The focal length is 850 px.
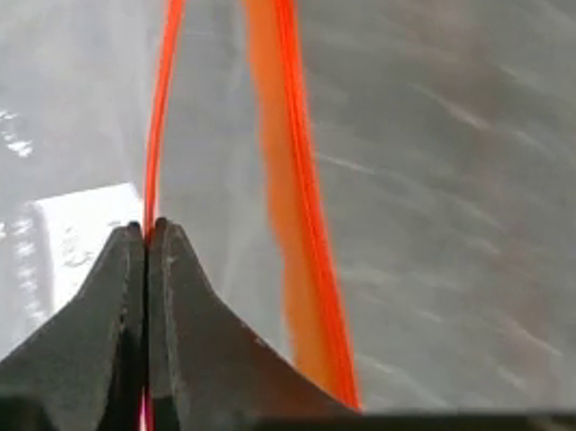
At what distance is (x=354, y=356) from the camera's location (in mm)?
239

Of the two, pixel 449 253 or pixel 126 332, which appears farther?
pixel 449 253

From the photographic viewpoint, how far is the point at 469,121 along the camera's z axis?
210 millimetres

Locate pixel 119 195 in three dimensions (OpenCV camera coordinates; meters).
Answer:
(-0.052, -0.006, 0.257)

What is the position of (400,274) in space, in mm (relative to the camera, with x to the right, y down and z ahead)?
(28, 15, 228)

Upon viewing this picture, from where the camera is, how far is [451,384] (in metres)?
0.230

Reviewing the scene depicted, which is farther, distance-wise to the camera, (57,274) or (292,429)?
(57,274)

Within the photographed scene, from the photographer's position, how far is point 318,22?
21.8 centimetres

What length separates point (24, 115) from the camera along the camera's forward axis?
0.264 meters

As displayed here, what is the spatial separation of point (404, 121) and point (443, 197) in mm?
21

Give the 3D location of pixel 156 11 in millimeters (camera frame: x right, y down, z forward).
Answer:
(-37, -58, 235)

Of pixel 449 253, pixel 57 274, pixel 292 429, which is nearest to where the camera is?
pixel 292 429

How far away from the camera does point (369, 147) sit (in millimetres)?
221

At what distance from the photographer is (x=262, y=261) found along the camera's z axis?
0.790ft

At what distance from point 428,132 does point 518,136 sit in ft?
0.069

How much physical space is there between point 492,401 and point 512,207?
0.051 meters

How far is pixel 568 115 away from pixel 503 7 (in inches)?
1.12

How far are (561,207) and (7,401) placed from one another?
0.188 m

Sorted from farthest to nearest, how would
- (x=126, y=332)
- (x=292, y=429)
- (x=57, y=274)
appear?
(x=57, y=274), (x=126, y=332), (x=292, y=429)

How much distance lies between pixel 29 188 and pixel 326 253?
0.104m

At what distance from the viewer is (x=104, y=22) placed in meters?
0.243

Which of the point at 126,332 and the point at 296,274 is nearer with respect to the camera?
the point at 126,332

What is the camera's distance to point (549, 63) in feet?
0.654
